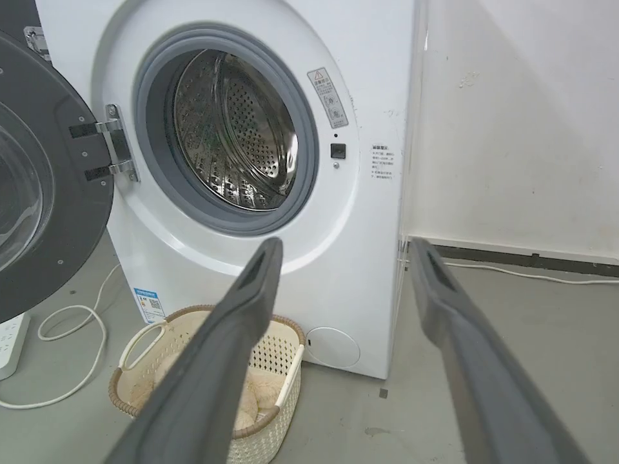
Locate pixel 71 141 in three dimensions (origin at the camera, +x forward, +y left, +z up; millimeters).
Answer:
(531, 387, 147)

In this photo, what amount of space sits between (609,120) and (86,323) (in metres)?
1.48

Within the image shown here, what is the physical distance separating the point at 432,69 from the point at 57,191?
2.837 ft

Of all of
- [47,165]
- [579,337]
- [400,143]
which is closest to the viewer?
[400,143]

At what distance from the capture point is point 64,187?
539 mm

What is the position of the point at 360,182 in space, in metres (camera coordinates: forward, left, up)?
(0.448, -0.071, 0.072)

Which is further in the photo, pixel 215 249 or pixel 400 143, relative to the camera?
pixel 215 249

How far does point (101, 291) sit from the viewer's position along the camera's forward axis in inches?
40.30

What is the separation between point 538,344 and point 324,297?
22.01 inches

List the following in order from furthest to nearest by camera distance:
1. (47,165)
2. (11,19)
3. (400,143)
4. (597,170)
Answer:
(11,19) > (597,170) > (47,165) > (400,143)

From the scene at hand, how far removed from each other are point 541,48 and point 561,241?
21.73 inches

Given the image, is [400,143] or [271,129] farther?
[271,129]

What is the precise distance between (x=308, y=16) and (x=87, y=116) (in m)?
0.41

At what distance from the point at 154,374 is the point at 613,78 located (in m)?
1.21

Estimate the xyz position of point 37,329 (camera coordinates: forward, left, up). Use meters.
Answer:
(0.889, 0.741, -0.266)

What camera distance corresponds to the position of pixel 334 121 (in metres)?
0.44

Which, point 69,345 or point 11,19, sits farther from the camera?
point 11,19

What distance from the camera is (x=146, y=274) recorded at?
0.73 m

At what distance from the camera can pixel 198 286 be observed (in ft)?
2.25

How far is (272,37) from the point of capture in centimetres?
42.1

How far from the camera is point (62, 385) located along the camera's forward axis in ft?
2.35

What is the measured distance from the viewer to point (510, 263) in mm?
970

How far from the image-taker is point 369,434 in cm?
57.3
